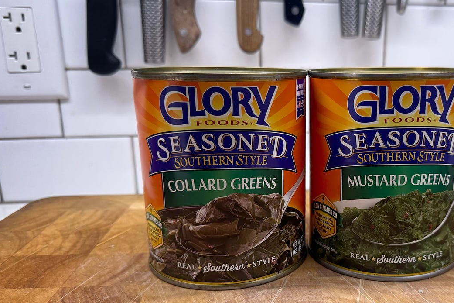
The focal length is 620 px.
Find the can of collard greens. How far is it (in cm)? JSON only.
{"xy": [223, 172], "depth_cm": 35.2}
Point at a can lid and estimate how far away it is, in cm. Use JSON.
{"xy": [216, 73], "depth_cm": 33.7}
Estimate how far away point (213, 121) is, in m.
0.344
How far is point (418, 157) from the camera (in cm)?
36.3
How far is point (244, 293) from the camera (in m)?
0.365
